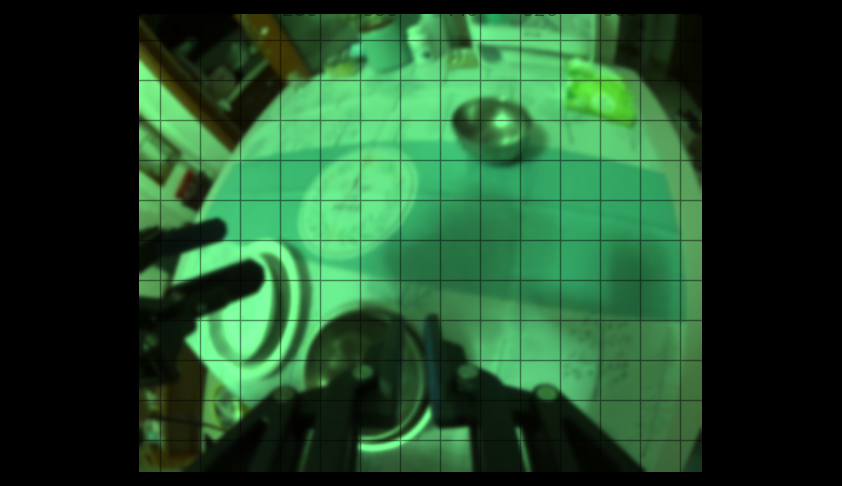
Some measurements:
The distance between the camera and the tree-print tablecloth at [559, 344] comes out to 8.8 inches.
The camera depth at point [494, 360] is 9.3 inches.
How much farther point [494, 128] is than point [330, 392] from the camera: 10.5 inches.
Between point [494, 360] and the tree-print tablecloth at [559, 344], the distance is 2.8 inches.
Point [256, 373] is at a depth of 10.7 inches.
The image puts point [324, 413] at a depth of 2.1 inches.
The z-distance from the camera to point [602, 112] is 12.3 inches.
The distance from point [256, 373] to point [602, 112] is 26.5 inches.
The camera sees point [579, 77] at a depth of 12.0 inches.
